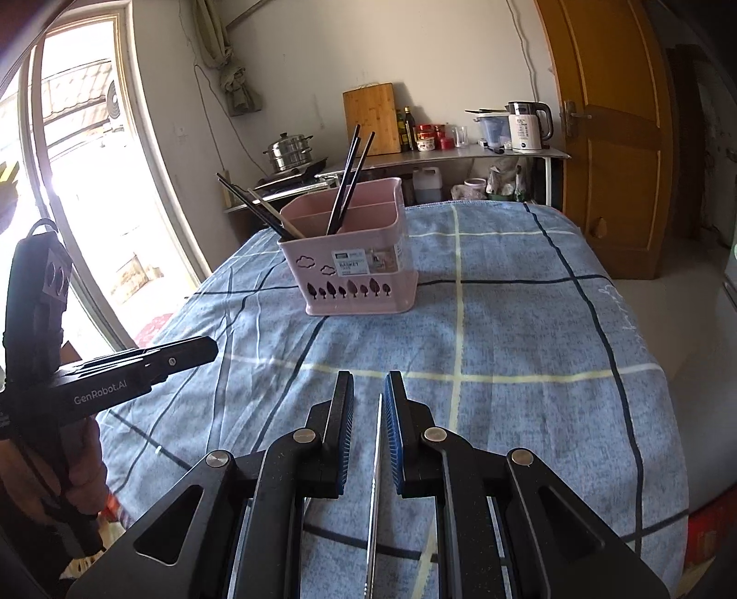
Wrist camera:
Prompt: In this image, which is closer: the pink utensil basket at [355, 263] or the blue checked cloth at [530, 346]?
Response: the blue checked cloth

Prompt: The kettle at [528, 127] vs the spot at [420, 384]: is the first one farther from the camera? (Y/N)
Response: Y

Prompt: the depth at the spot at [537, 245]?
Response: 38 cm

